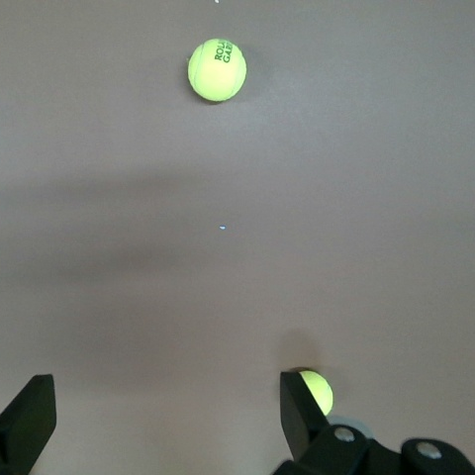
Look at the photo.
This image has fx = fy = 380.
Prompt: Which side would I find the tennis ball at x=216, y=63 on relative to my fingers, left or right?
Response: Right

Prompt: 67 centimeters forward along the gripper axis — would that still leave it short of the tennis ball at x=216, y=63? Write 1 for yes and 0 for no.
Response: 0

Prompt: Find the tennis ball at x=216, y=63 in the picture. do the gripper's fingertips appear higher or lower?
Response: Lower

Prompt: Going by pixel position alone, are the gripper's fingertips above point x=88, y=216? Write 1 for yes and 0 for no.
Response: 0

